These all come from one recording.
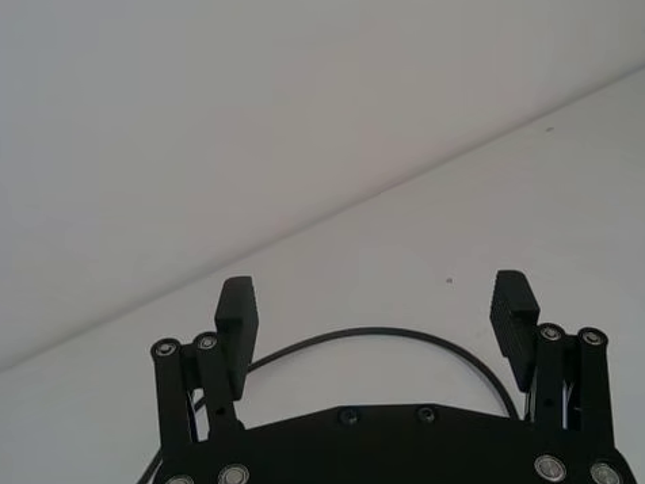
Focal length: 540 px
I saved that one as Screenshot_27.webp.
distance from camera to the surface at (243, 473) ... 10.0 cm
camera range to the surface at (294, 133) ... 49.5 cm
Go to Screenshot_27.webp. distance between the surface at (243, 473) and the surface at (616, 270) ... 36.2 cm
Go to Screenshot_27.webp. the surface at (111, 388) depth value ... 40.7 cm
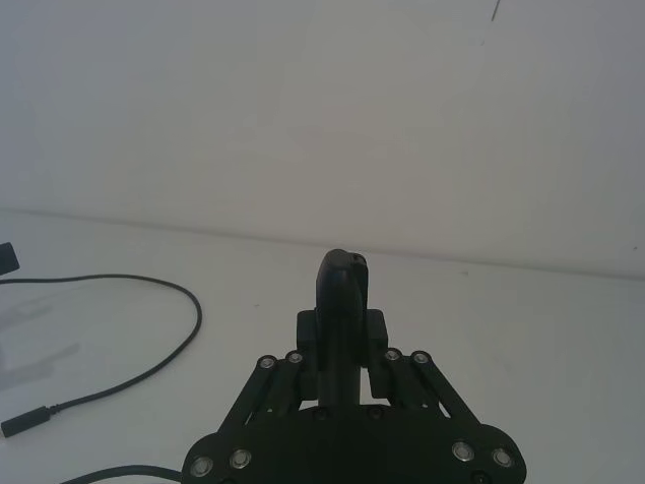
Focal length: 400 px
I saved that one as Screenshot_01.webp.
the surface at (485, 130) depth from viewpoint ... 50.4 cm
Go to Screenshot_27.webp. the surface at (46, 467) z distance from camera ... 36.0 cm
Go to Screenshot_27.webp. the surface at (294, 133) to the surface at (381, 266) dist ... 14.9 cm
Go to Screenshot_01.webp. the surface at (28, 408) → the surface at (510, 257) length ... 58.1 cm
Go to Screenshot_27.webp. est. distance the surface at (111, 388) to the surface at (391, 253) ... 24.5 cm
